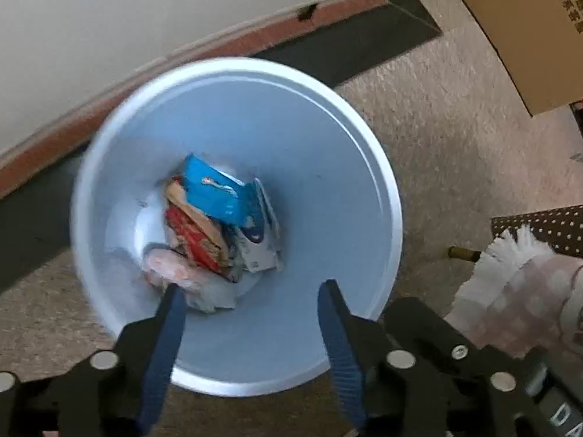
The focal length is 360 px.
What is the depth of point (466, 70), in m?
0.69
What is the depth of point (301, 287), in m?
0.37
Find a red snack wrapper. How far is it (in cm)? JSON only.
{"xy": [203, 252], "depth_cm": 41.9}
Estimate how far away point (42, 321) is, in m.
0.40
